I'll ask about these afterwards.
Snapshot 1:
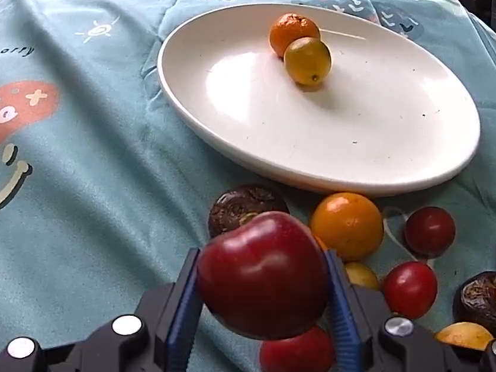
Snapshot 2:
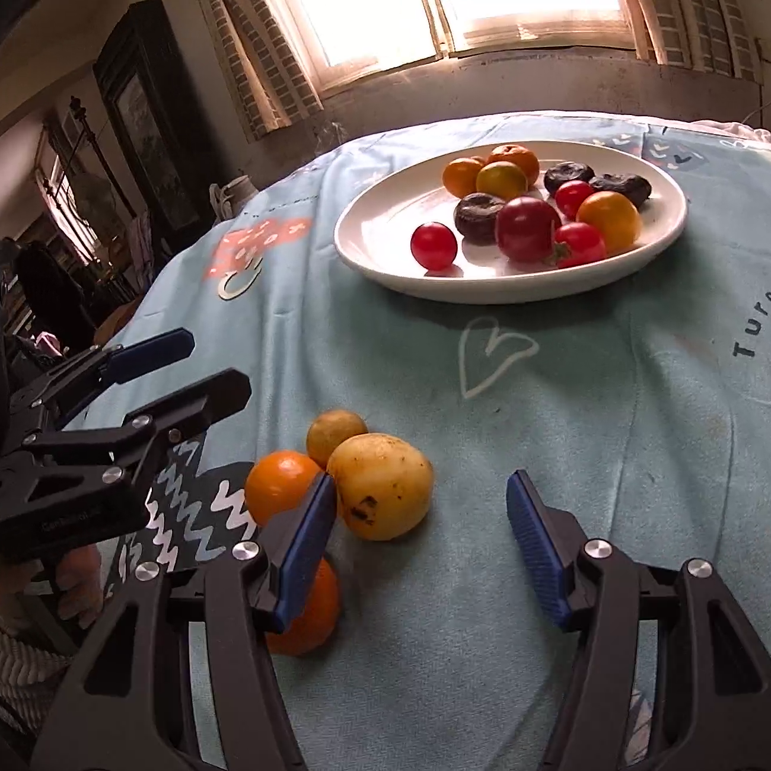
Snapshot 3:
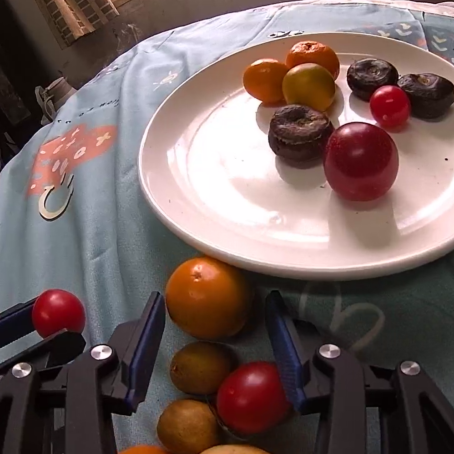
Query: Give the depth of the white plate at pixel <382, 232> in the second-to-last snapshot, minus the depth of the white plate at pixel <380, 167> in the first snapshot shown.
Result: 36 mm.
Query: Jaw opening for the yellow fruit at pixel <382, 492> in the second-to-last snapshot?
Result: 33 mm.
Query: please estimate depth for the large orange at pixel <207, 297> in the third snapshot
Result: 106 mm.
